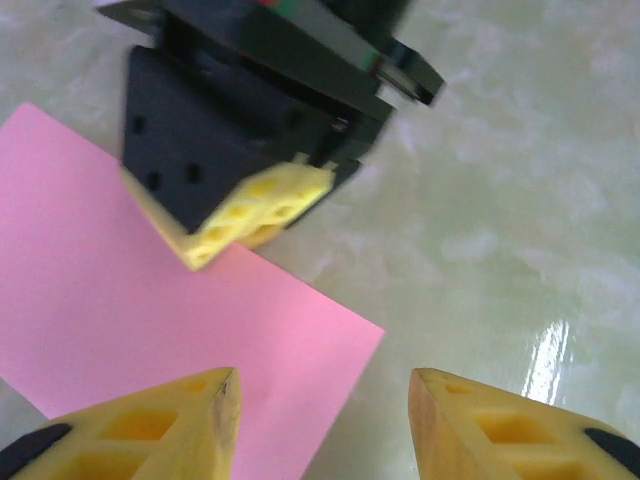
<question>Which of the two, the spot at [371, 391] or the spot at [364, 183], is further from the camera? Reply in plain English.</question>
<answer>Comparing the spot at [371, 391] with the spot at [364, 183], the object at greater depth is the spot at [364, 183].</answer>
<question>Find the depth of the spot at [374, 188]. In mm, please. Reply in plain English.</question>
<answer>In this image, the depth of the spot at [374, 188] is roughly 187 millimetres.</answer>
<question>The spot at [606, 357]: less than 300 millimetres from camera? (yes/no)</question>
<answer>Yes.</answer>
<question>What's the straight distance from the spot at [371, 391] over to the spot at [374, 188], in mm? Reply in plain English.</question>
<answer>A straight line from the spot at [371, 391] to the spot at [374, 188] would be 90 millimetres long.</answer>
